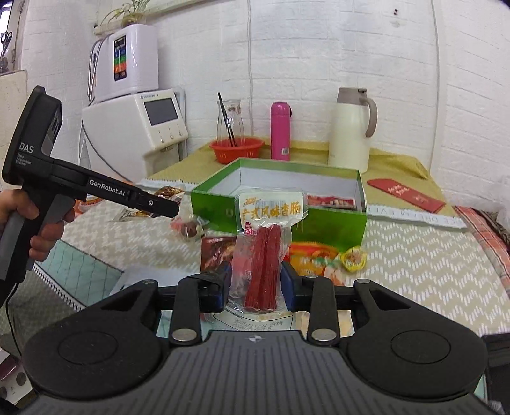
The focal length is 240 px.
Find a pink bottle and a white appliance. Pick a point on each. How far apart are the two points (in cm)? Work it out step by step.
Pink bottle: pixel (280, 110), depth ~ 69.9 cm
White appliance: pixel (139, 132), depth ~ 72.8 cm
Offset across the image ~ 48.5 cm
Depth offset = 72.8 - 69.9 = 2.9 cm
Total distance = sqrt(offset across the image**2 + depth offset**2) = sqrt(48.5**2 + 2.9**2) = 48.6 cm
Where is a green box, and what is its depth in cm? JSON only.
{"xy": [338, 228], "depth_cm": 31.6}
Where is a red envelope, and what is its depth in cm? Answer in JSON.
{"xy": [390, 186], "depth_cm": 56.0}
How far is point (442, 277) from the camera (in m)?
0.26
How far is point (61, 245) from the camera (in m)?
0.34
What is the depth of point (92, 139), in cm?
82.5
